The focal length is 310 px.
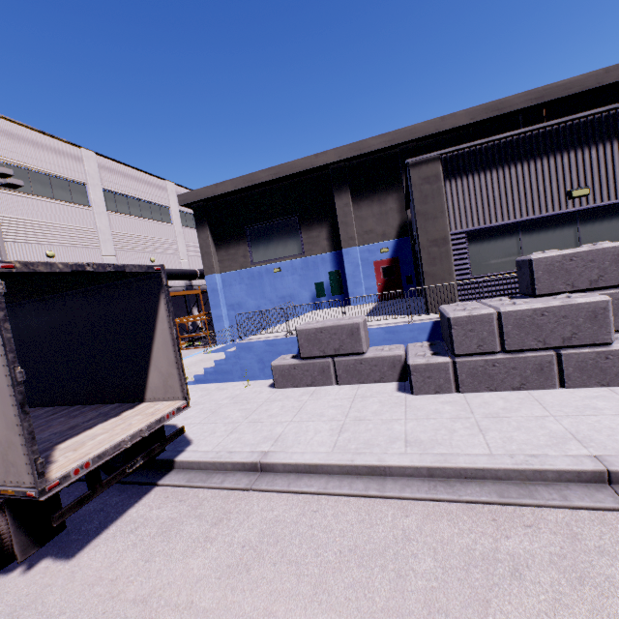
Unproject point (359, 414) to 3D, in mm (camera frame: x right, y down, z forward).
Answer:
(1093, 2302, 6789)

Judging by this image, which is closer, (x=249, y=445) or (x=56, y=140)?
(x=249, y=445)

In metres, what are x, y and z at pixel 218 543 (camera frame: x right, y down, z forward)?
(-1.22, 3.12, 4.14)

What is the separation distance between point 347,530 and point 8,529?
14.6 feet

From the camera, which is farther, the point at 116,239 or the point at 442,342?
the point at 116,239

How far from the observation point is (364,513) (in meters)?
4.26

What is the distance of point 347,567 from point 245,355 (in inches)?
313

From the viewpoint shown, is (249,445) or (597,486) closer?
(597,486)

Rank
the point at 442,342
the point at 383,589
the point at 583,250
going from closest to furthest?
1. the point at 383,589
2. the point at 583,250
3. the point at 442,342

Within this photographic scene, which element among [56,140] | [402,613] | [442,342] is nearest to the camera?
[402,613]

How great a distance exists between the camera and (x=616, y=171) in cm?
868

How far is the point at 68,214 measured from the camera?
20.1m

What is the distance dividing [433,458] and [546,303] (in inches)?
166

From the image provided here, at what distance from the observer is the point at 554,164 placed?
29.8 feet

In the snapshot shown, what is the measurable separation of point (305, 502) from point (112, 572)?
258cm

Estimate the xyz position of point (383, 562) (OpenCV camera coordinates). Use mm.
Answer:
(832, 2844, 3480)

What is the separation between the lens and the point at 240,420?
24.7 ft

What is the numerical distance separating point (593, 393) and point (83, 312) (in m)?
10.6

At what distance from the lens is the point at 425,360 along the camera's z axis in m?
7.24

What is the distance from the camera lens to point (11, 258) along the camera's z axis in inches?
663

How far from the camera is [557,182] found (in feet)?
29.9

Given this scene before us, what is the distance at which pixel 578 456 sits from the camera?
4.27 meters

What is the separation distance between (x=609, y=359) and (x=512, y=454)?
358 cm
